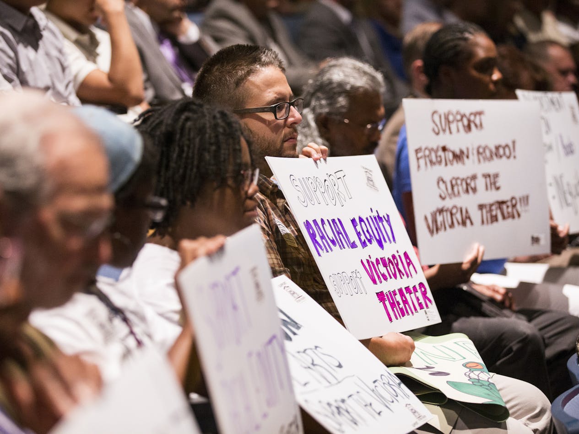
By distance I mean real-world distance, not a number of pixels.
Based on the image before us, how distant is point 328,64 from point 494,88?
0.89 meters

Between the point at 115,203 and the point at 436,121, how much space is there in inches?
137

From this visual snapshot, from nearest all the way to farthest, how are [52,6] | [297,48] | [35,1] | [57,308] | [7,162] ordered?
[7,162]
[57,308]
[35,1]
[52,6]
[297,48]

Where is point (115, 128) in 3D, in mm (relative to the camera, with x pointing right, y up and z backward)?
(-358, 181, -3051)

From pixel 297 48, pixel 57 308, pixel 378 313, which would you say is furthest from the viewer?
pixel 297 48

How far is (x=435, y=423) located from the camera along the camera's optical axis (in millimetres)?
4367

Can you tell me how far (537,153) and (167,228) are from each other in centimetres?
384

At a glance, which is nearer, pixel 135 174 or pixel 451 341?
pixel 135 174

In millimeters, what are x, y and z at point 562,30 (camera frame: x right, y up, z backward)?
(2881, 1967, -15704)

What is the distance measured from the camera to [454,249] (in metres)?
6.39

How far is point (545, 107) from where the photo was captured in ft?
27.9

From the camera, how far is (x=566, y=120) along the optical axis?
8.68 m

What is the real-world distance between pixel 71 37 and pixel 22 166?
16.0 ft

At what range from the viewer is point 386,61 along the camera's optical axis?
12.7 meters

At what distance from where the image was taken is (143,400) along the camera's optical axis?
2.44 meters

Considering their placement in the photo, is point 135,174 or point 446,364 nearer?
point 135,174

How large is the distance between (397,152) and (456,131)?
0.55 m

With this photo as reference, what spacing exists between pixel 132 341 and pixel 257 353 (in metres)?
0.27

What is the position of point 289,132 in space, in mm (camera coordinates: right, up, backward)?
(-2, 311, -5500)

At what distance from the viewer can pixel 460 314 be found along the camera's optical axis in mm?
6414

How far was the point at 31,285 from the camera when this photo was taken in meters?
2.47

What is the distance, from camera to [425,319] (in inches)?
210
